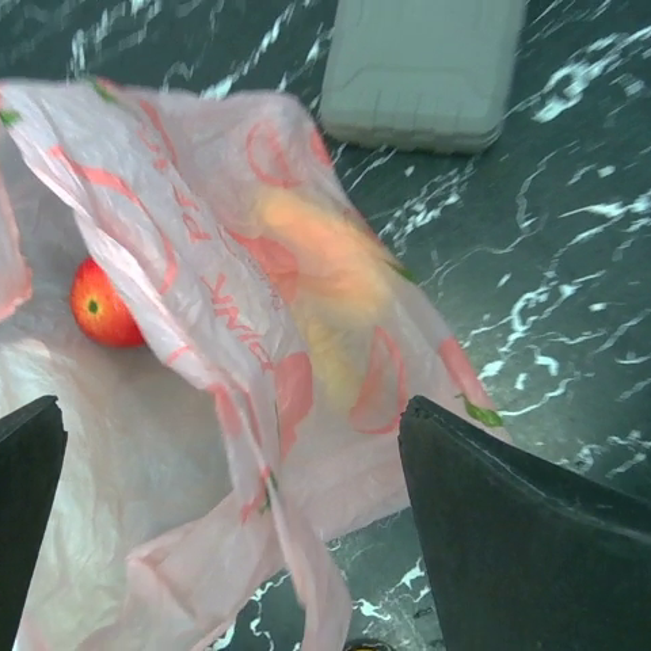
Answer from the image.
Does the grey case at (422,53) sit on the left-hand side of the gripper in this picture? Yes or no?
no
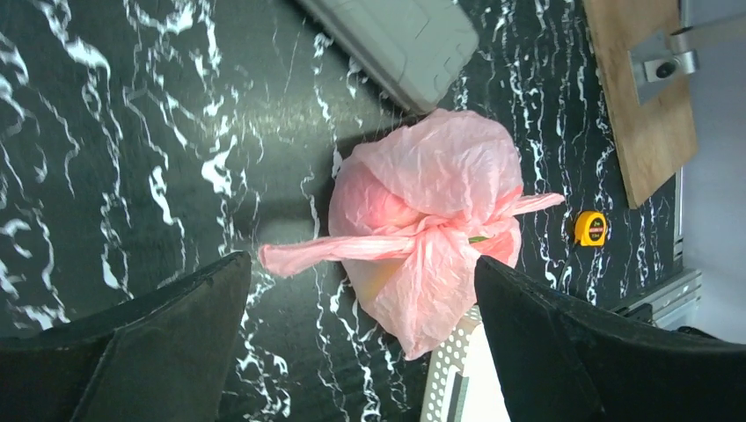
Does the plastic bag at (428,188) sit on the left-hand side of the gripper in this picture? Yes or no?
no
